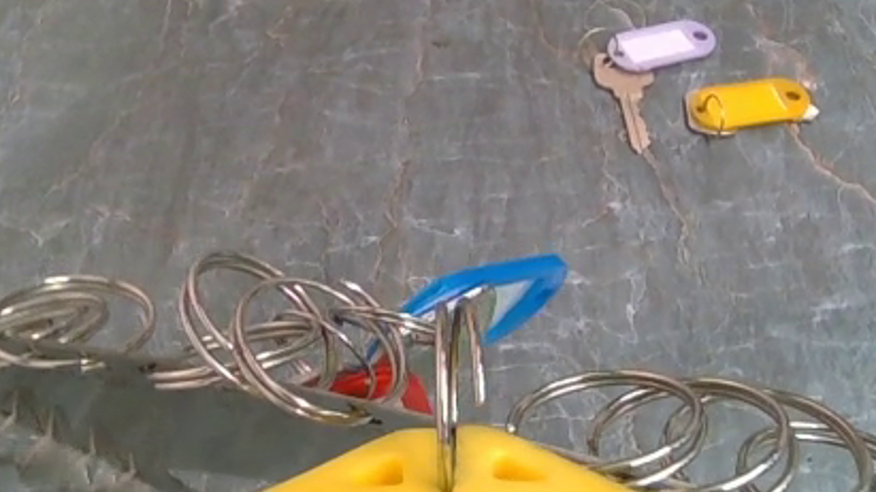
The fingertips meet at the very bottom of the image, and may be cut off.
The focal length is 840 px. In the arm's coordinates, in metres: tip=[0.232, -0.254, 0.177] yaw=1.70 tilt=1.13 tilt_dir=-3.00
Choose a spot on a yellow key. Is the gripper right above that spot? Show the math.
Yellow key: pixel (770, 101)
Where the gripper would land: below the picture
Offset right in the picture ≈ 0.126 m
Offset up in the picture ≈ 0.199 m
Picture right, in the arm's axes = (cos(yaw), sin(yaw)) = (cos(1.70), sin(1.70)) = (-0.129, 0.992)
Picture up, in the arm's axes = (-sin(yaw), cos(yaw)) = (-0.992, -0.129)
Move = offset right * picture right + offset up * picture up = 0.126 * (-0.129, 0.992) + 0.199 * (-0.992, -0.129) = (-0.214, 0.099) m
Target = tip + move = (0.232, -0.254) + (-0.214, 0.099) = (0.018, -0.155) m
Length of the move = sqrt((-0.214)^2 + 0.099^2) = 0.236 m
Lined up (within 0.02 m)? 0.236 >= 0.02, so no
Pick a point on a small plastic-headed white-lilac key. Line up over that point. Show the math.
Small plastic-headed white-lilac key: pixel (666, 43)
Where the gripper would land: below the picture
Offset right in the picture ≈ 0.090 m
Offset up in the picture ≈ 0.233 m
Picture right, in the arm's axes = (cos(yaw), sin(yaw)) = (cos(1.70), sin(1.70)) = (-0.129, 0.992)
Picture up, in the arm's axes = (-sin(yaw), cos(yaw)) = (-0.992, -0.129)
Move = offset right * picture right + offset up * picture up = 0.090 * (-0.129, 0.992) + 0.233 * (-0.992, -0.129) = (-0.243, 0.059) m
Target = tip + move = (0.232, -0.254) + (-0.243, 0.059) = (-0.011, -0.195) m
Length of the move = sqrt((-0.243)^2 + 0.059^2) = 0.250 m
Lined up before the move (within 0.02 m)? 0.250 >= 0.02, so no
